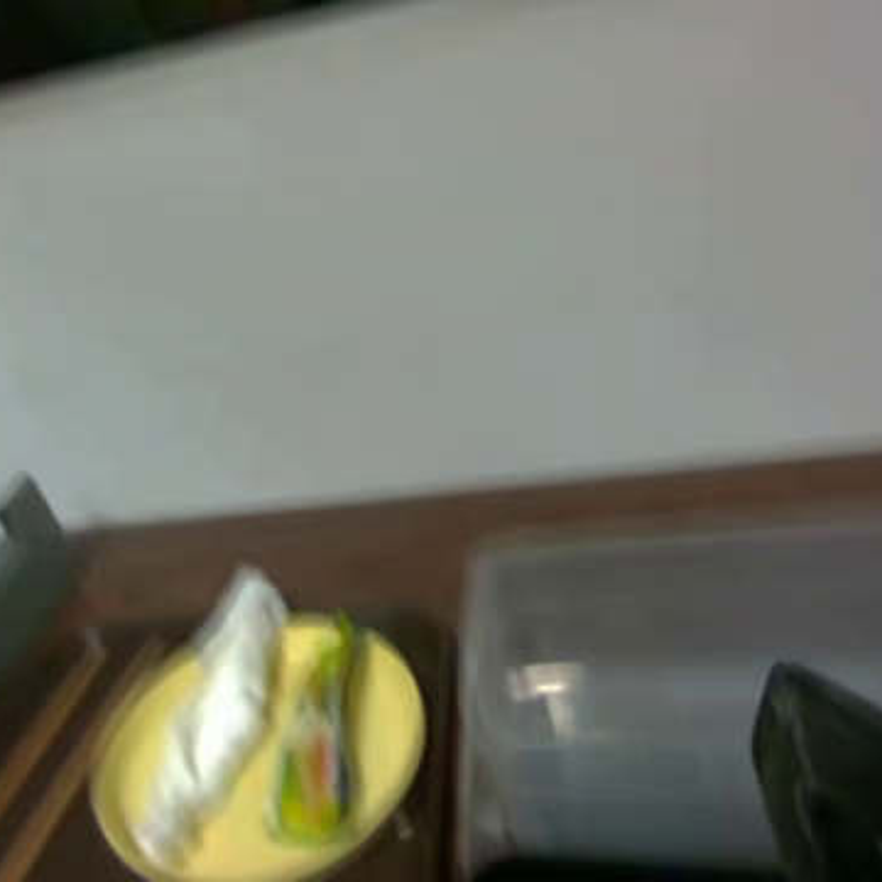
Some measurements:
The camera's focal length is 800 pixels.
**Question:** For the yellow plate at 390,748, what's the left/right correction for the gripper? Give it in cm. Round it. Don't use digits.
**Answer:** right: two centimetres

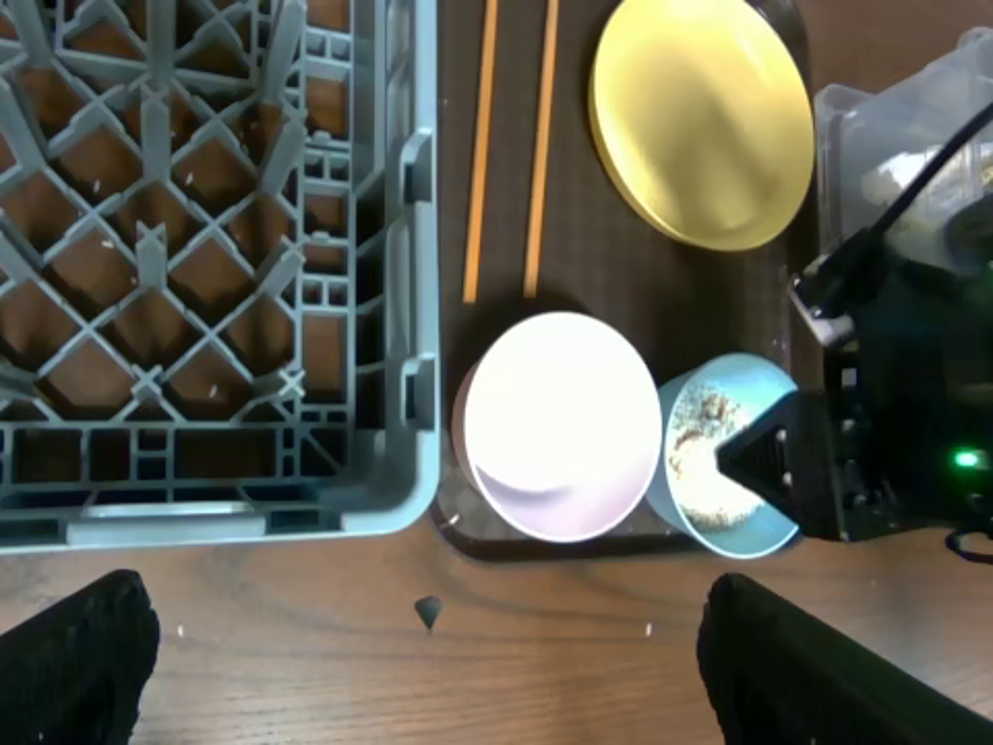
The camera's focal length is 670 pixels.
**Question:** For the dark brown serving tray at 691,301, what's the left/right correction for the gripper? Give it in cm. Round it. Don't use digits.
**Answer:** right: eighteen centimetres

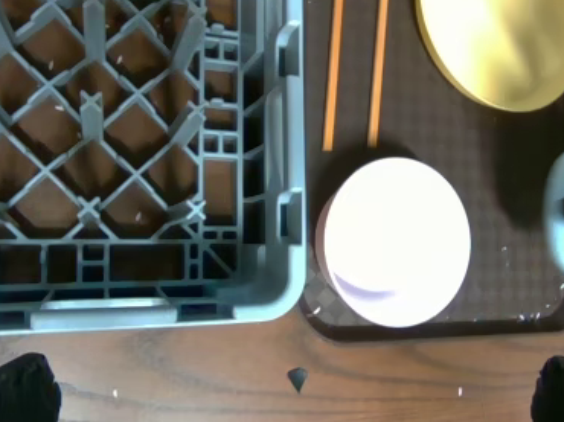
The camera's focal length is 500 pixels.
**Question:** For the dark brown serving tray at 493,150, what's the left/right correction for the gripper? Give it in cm. Round it. Don't use digits.
**Answer:** right: eighteen centimetres

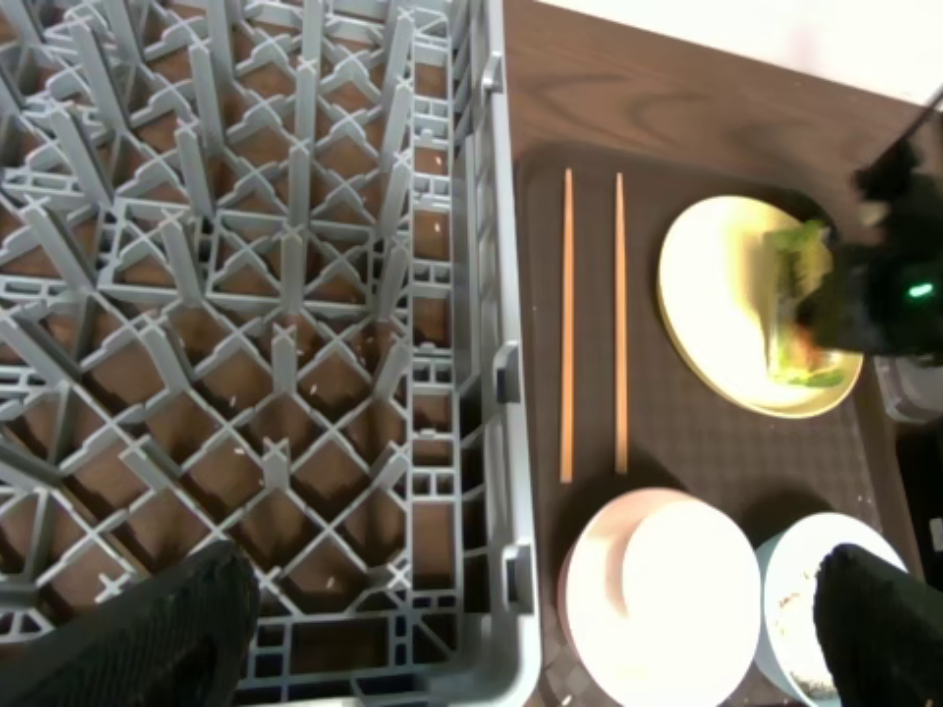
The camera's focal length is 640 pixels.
**Question:** For the yellow plate at 716,281, what's the left/right correction for the gripper? Give it in cm. Round it. Don't use digits.
**Answer:** right: fifteen centimetres

